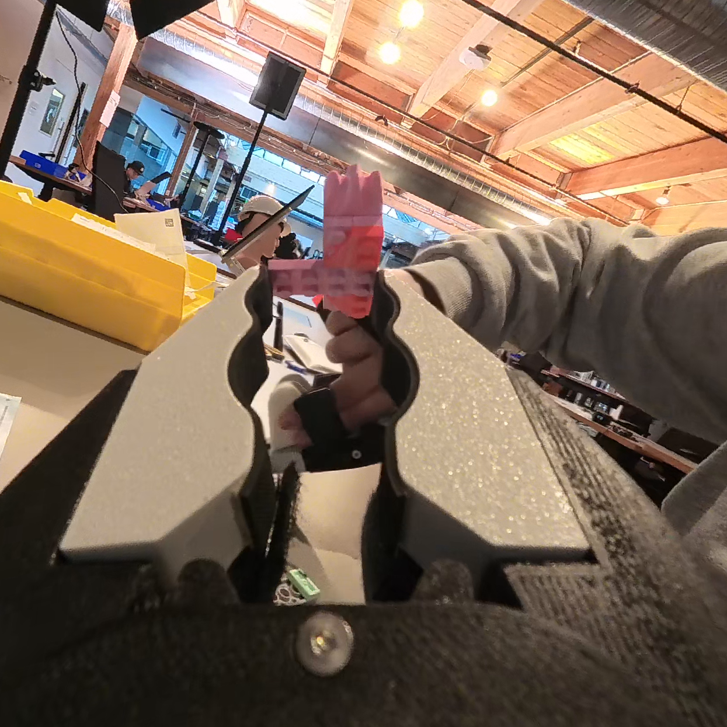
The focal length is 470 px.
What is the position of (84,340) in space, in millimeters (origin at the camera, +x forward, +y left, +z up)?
(446, 278, 26)

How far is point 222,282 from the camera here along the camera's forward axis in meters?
1.568

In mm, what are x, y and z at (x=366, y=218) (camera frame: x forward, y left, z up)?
(120, 0, 39)

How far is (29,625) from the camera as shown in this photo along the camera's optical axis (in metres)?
0.055

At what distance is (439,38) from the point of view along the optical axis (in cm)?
449.8

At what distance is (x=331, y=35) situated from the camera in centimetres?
448.2

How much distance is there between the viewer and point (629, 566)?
67mm

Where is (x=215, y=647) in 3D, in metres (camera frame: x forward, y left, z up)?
(0.052, 0.016, -0.029)

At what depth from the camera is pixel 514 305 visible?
1.393 feet

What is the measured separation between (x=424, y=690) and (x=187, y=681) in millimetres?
24

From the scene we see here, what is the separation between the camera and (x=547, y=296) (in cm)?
42.2

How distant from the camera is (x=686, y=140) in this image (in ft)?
15.240

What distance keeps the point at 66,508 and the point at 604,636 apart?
0.235 feet

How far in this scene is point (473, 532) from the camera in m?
0.069
